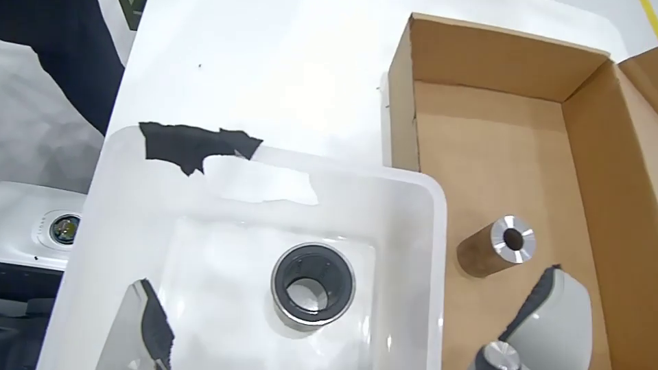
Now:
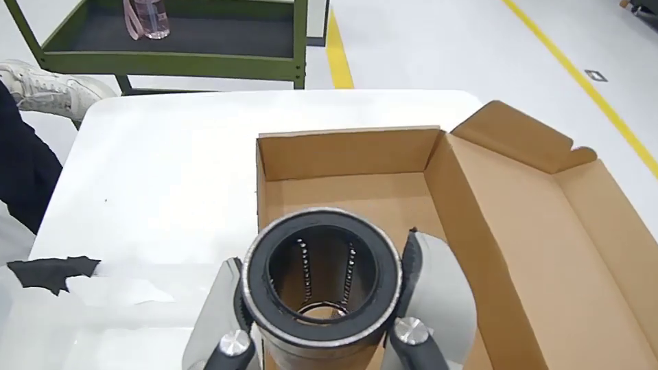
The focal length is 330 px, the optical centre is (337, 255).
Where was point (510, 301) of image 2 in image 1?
[657, 266]
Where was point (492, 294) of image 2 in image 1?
[632, 255]
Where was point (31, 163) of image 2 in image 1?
[75, 10]
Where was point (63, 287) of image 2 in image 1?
[199, 167]
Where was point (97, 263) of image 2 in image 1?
[259, 143]
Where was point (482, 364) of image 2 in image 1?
[597, 322]
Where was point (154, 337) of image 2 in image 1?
[268, 240]
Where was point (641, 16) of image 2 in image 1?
out of view
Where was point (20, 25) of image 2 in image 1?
out of view
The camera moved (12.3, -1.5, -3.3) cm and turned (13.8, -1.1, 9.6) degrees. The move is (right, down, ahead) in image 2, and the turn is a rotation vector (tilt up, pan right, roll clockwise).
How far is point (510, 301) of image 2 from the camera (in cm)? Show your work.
Same point in image 1: (657, 266)
Lens distortion: too large to triangulate
Estimated depth ~ 27.6 cm
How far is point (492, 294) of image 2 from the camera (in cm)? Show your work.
Same point in image 1: (632, 255)
Lens distortion: too large to triangulate
Estimated depth ~ 29.8 cm
